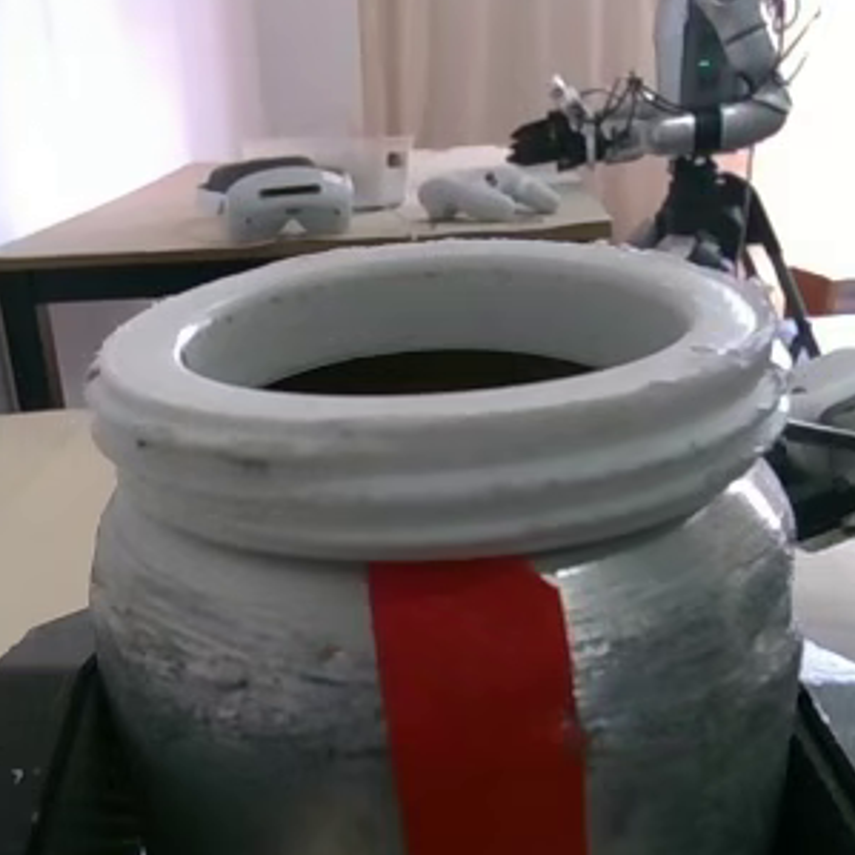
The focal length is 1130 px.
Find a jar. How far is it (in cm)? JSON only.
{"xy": [447, 639], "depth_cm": 5.9}
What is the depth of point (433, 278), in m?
0.08
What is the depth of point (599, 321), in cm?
7.7
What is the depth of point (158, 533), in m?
0.07
